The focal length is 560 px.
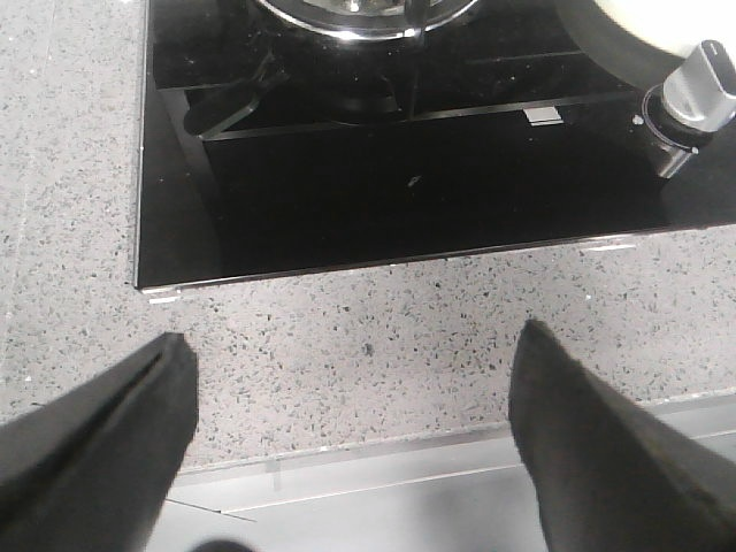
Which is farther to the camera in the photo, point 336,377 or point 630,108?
point 630,108

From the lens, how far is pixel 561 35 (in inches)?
14.36

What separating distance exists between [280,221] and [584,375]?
224 mm

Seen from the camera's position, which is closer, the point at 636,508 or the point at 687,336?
the point at 636,508

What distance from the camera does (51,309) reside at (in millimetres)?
274

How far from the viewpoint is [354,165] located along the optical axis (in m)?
0.314

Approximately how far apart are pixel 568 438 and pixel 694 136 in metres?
0.292

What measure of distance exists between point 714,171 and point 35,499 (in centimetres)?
35.1

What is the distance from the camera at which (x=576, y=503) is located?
0.288 feet

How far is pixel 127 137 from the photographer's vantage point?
1.056ft

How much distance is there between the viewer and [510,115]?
0.333 meters

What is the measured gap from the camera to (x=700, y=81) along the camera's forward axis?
30.8 centimetres

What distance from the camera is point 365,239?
0.960 ft

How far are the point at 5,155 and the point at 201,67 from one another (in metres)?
0.120

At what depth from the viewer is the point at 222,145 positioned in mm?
318

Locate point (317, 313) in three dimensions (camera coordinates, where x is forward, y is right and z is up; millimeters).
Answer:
(277, -25, -31)

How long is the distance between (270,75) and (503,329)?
20.3cm

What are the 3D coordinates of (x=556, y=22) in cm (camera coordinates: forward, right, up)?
(37.0, 12.2, 14.9)

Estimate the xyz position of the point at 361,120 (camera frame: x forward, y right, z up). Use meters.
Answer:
(0.329, -0.004, 0.076)

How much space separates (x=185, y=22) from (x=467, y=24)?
18.1cm

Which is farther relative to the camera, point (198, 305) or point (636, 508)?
point (198, 305)

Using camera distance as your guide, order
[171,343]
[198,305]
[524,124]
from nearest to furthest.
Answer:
1. [171,343]
2. [198,305]
3. [524,124]

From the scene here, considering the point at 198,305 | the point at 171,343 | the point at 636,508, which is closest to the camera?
the point at 636,508
